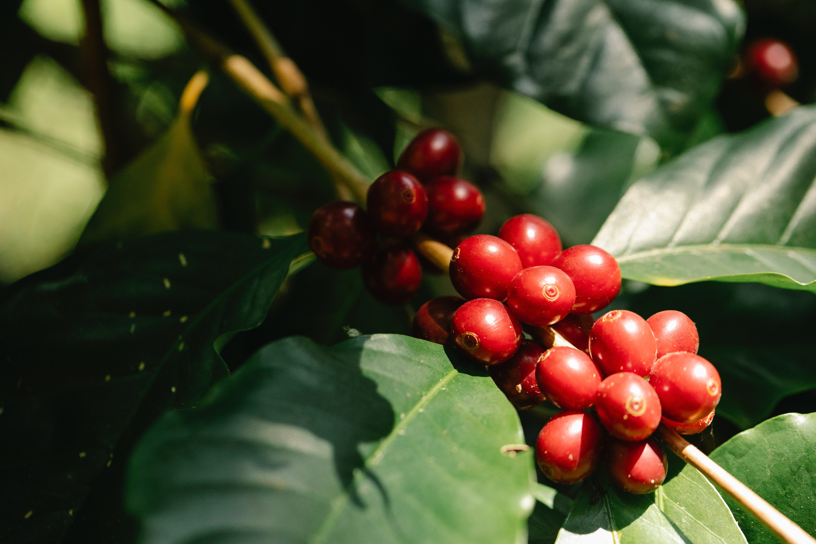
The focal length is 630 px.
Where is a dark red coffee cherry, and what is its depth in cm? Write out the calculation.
Location: (685, 386)
Edges: (662, 356), (708, 413)
Size in the image = sqrt((708 - 662)^2 + (413 - 356)^2) = 73 px
Actual size: about 1.4 cm
Distance = focal length * actual size / size in the image = 630 * 1.4 / 73 = 12.1 cm
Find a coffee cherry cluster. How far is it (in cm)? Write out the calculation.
Location: (585, 376)
Edges: (455, 249), (693, 432)
Size in the image = sqrt((693 - 455)^2 + (432 - 249)^2) = 300 px
Actual size: about 6.3 cm
Distance = focal length * actual size / size in the image = 630 * 6.3 / 300 = 13.2 cm
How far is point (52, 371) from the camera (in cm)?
15.9
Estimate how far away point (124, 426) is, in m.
0.153
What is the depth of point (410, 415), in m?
0.126
